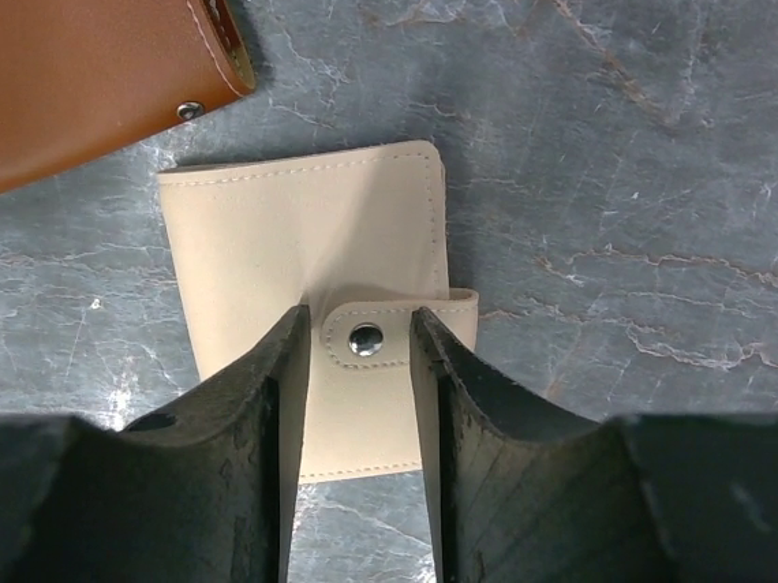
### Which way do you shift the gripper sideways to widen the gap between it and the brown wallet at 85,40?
Right

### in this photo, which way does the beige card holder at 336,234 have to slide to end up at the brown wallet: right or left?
Left

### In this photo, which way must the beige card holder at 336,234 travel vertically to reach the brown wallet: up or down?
Up

